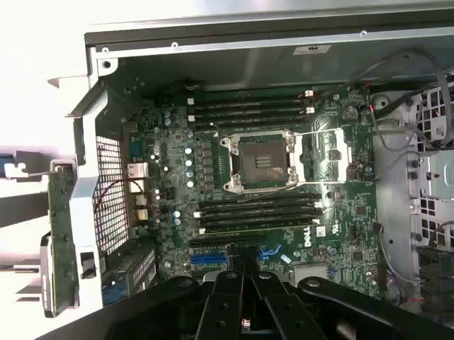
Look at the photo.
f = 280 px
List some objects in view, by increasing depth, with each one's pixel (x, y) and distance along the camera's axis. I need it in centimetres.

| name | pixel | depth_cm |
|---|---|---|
| black cable | [433, 146] | 31.9 |
| black cable | [431, 241] | 32.7 |
| green motherboard | [287, 173] | 34.9 |
| black cable | [381, 113] | 36.4 |

